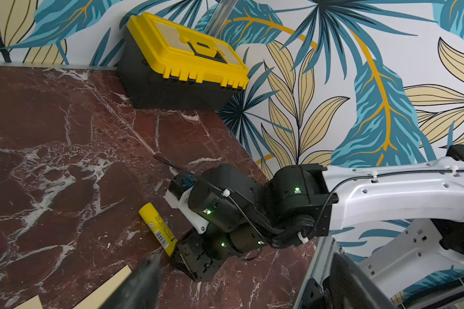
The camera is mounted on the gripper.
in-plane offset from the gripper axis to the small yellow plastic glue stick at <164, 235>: Left: 14.3 cm and down: 27.0 cm.
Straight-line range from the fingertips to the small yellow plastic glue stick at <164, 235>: 39.1 cm.
